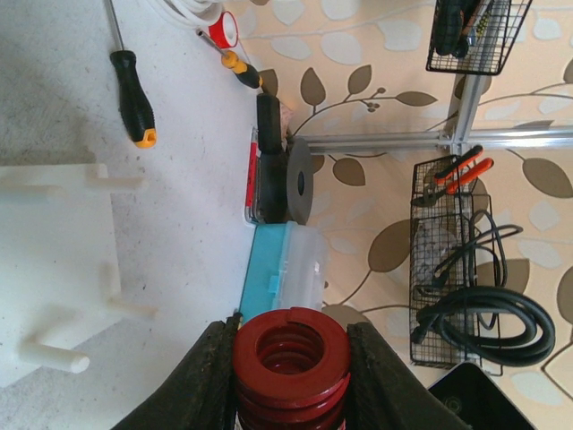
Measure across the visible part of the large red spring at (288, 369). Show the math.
Real span ≈ 2.6 cm
Opposite edges: (235, 369), (348, 369)
Span in pixels = 348 − 235 = 113 px
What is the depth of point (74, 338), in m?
0.310
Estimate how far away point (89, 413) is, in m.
0.344
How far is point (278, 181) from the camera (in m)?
0.719
